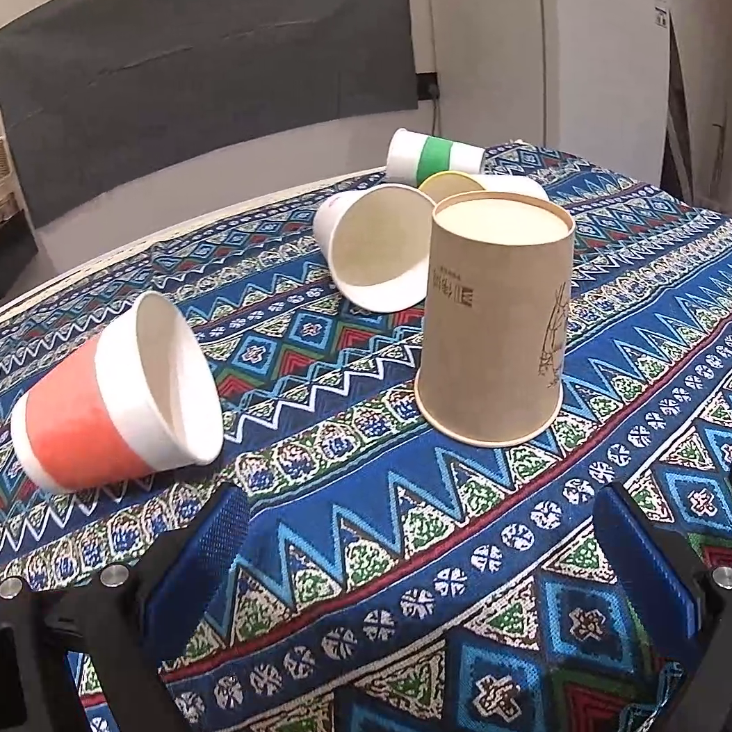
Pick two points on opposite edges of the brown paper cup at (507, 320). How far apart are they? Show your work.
Physical size ~ 5.2 cm
Edges: (424, 314), (565, 325)
Size in the image = sqrt((565 - 424)**2 + (325 - 314)**2) = 141 px
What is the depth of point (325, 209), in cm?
27.0
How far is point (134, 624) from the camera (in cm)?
5.4
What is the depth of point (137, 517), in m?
0.148
